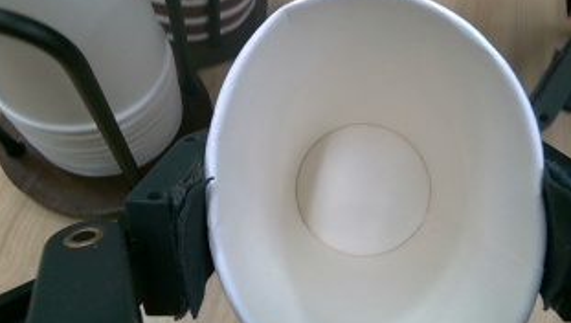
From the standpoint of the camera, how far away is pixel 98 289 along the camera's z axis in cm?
5.8

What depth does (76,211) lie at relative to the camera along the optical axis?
199mm

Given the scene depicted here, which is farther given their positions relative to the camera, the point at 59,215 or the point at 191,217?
the point at 59,215

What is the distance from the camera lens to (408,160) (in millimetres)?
115

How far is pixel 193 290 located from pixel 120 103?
0.369ft

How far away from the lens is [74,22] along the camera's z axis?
13.2 centimetres

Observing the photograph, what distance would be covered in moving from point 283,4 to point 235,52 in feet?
0.205

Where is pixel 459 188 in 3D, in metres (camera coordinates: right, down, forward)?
(0.042, 0.006, 0.094)

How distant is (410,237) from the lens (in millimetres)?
113

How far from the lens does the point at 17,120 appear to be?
0.551 ft

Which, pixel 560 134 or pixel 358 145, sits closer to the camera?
pixel 358 145

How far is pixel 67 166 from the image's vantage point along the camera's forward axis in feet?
0.649

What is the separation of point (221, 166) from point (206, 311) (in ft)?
0.438

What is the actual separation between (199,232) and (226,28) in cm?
19.4

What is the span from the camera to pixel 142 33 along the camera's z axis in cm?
16.1

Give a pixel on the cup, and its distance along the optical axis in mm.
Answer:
(377, 177), 119 mm

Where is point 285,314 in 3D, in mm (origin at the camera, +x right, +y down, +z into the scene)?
(0, 32, 84)

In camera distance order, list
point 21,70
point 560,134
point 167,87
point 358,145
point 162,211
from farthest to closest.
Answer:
point 560,134
point 167,87
point 21,70
point 358,145
point 162,211
